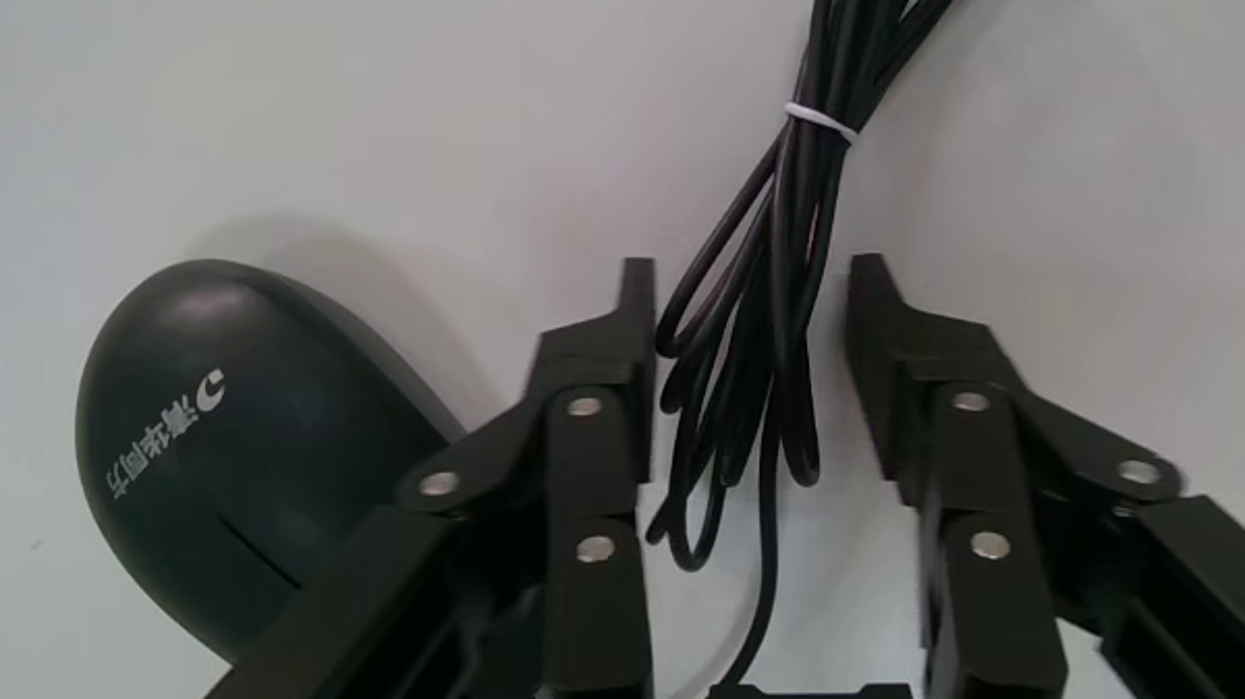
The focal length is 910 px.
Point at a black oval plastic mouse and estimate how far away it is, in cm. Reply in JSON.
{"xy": [225, 426], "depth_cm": 17.9}
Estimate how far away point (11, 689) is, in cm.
22.4
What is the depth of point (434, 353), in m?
0.20
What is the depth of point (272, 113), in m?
0.20
